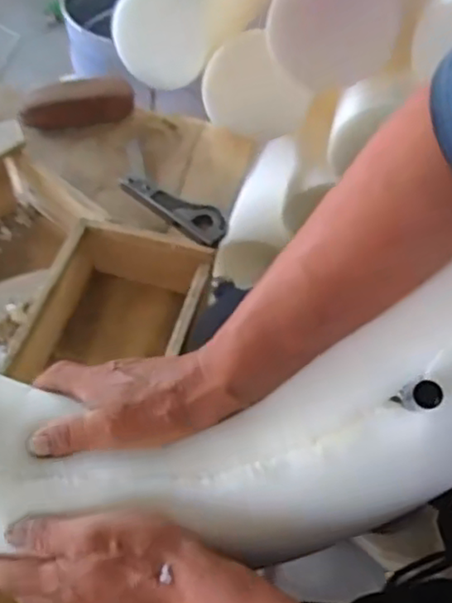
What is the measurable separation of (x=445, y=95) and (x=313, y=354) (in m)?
0.166

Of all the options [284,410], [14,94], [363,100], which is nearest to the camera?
[284,410]

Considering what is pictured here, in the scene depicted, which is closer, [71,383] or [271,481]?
[271,481]

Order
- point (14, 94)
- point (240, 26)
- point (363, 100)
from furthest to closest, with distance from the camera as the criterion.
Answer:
1. point (14, 94)
2. point (240, 26)
3. point (363, 100)

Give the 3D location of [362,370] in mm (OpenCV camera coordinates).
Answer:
(82, 44, 425)

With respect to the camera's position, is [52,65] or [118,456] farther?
[52,65]

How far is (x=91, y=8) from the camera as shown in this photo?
1.246m

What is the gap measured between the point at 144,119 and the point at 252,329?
59.2 centimetres

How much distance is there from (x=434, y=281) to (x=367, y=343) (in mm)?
53

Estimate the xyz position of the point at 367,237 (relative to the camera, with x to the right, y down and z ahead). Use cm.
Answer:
(8.0, -3.6, 40.2)

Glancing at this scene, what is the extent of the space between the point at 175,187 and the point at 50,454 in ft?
1.595

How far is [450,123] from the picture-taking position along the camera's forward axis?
14.63 inches

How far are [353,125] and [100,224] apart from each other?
0.306 meters

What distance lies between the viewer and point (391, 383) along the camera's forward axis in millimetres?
417

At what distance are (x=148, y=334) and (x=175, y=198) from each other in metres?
0.194

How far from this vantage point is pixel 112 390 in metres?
0.441

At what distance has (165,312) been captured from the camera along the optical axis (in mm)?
734

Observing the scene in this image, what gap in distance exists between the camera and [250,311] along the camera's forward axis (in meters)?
0.428

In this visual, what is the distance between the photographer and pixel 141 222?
32.21 inches

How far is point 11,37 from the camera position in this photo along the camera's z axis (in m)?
1.671

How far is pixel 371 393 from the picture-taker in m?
0.420

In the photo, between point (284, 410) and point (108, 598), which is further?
point (284, 410)

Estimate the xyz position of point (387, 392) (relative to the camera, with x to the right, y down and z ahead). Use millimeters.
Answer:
(96, 56, 418)
